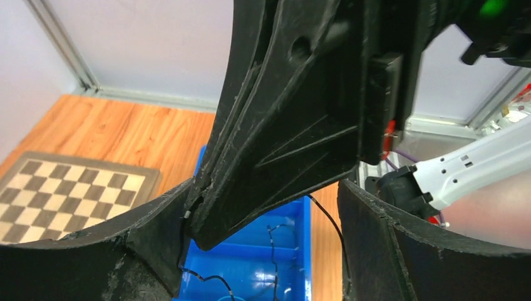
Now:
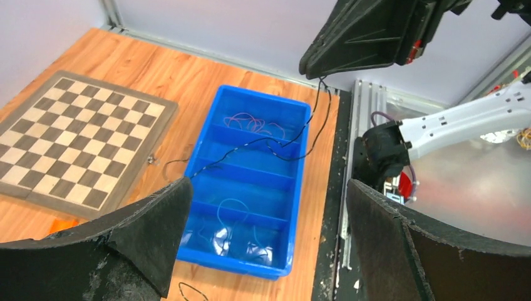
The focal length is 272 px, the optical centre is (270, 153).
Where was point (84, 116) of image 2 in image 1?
[53, 204]
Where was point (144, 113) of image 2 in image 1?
[122, 188]
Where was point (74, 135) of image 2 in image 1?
[42, 230]
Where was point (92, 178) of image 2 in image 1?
hidden
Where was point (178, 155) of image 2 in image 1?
hidden
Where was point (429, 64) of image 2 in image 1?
[435, 81]
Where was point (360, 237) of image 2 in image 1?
on the gripper
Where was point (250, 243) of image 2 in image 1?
out of view
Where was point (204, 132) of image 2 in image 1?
hidden
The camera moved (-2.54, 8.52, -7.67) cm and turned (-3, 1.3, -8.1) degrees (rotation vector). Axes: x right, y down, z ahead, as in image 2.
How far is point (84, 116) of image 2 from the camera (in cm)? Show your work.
Match in image 1: (53, 204)
Lens distortion: small
With the camera's turn undone = (53, 204) rotated by (3, -1.3, 8.1) degrees = (40, 158)
Shift in x = 40 - 84 = -44 px
Pixels from centre = 40 - 270 = -230 px
Depth = (focal length × move right - pixels from centre × move ahead) / shift = (272 × (-2.54) - (-230) × (-7.67)) / (-44) = (-690.88 - 1764.1) / (-44) = -2454.98 / (-44) = 55.8 cm
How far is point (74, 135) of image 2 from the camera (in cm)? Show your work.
Match in image 1: (42, 230)
Lens distortion: small
With the camera's turn undone = (42, 230) rotated by (3, -1.3, 8.1) degrees = (26, 183)
Shift in x = 26 - 74 = -48 px
Pixels from centre = 26 - 270 = -244 px
Depth = (focal length × move right - pixels from centre × move ahead) / shift = (272 × (-2.54) - (-244) × (-7.67)) / (-48) = (-690.88 - 1871.48) / (-48) = -2562.36 / (-48) = 53.4 cm
